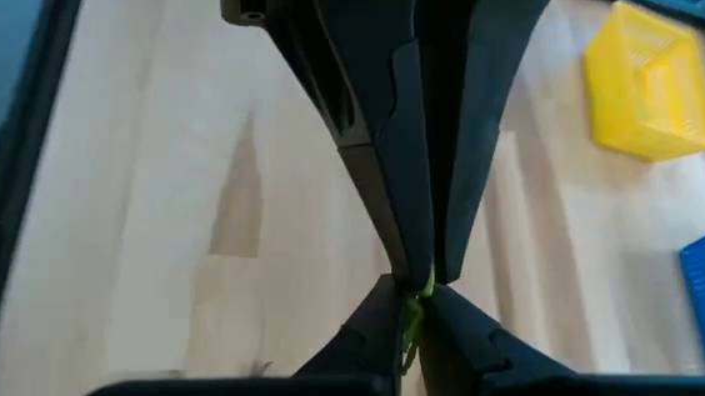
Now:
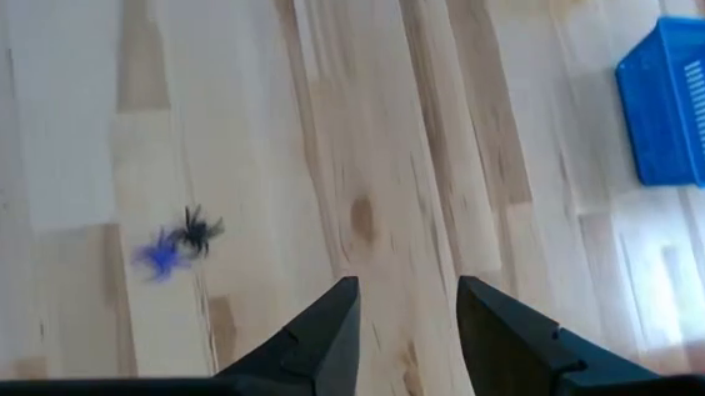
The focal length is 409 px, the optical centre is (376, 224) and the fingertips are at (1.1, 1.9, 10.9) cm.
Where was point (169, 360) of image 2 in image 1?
out of view
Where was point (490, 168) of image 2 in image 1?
[557, 344]
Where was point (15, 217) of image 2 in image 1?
[91, 351]
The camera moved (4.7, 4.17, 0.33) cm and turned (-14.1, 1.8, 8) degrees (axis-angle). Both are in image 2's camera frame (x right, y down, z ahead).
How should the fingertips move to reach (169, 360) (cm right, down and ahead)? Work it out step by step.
Match in image 1: out of view, so can't triangulate
Estimated depth ≈ 24.7 cm
Right of the camera = (x - centre x) × depth / focal length = (169 - 376) × 24.7 / 409 = -12.5 cm
Down from the camera = (y - centre y) × depth / focal length = (360 - 224) × 24.7 / 409 = 8.2 cm
From the fingertips = (right, down, depth) - fingertips = (-12.5, 8.2, 24.7) - (1.1, 1.9, 10.9) = (-13.6, 6.3, 13.8) cm
Between the fingers? no
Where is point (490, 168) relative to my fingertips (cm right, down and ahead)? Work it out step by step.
Match in image 1: (557, 344)
Lens distortion: small
Without the rotation = (557, 344) rotated by (14.1, -1.8, -8) degrees = (544, 216)
Disparity in x = 544 - 490 = 54 px
Pixels from centre = 544 - 376 = 168 px
Depth = (focal length × move right - pixels from centre × move ahead) / disparity = (409 × 4.7 - 168 × 0.33) / 54 = (1922.3 - 55.44) / 54 = 1866.86 / 54 = 34.6 cm
Right of the camera = (x - centre x) × depth / focal length = (490 - 376) × 34.6 / 409 = 9.6 cm
Down from the camera = (y - centre y) × depth / focal length = (168 - 224) × 34.6 / 409 = -4.7 cm
From the fingertips = (right, down, depth) - fingertips = (9.6, -4.7, 34.6) - (1.1, 1.9, 10.9) = (8.5, -6.6, 23.7) cm
Between the fingers? no
